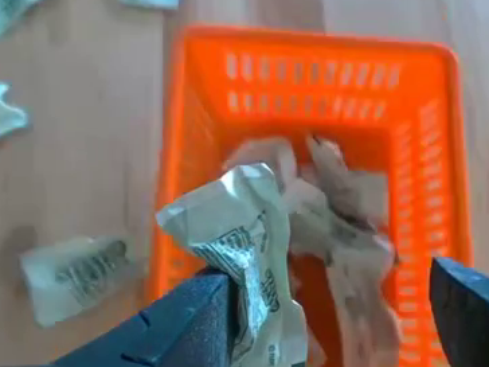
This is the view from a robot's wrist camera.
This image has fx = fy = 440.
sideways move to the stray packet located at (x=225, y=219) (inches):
left: 1
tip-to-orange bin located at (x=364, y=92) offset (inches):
right: 1, up: 1 and forward: 4
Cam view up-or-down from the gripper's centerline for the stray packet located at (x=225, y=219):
up
